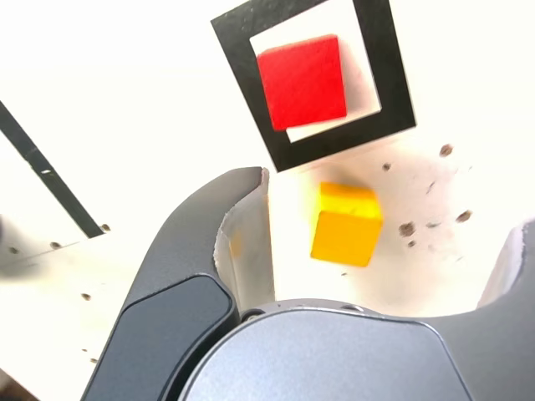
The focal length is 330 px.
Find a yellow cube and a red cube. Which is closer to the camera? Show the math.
Yellow cube: at (344, 223), depth ≈ 20.3 cm
Red cube: at (303, 82), depth ≈ 16.6 cm
Depths: 16.6 < 20.3
Closer to the camera: red cube
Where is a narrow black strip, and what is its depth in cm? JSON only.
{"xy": [50, 179], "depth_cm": 27.0}
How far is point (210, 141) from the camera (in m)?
0.233
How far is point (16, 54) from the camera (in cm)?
22.1
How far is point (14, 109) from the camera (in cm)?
24.2
